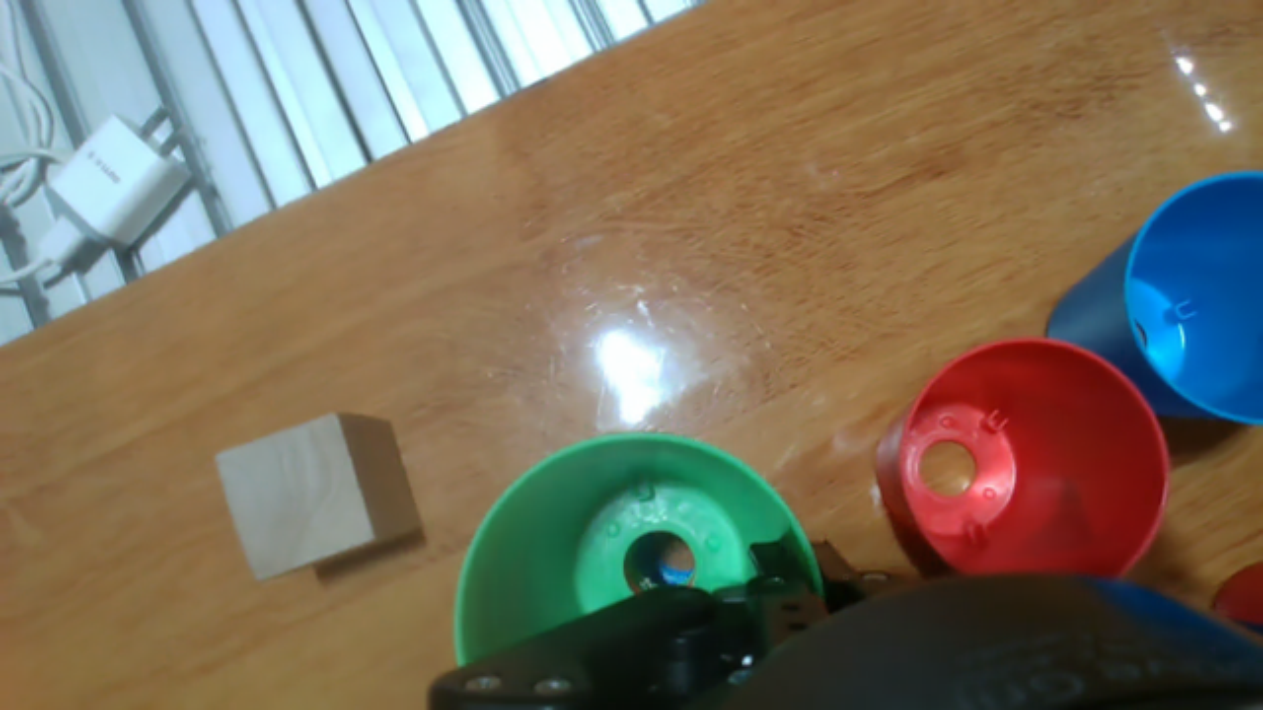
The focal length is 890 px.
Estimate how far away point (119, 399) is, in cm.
38.1
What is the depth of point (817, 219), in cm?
36.9
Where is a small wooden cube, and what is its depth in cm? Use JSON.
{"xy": [318, 492], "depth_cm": 31.8}
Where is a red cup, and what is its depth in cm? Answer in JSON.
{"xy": [1050, 421], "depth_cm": 31.6}
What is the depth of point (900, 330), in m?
0.36
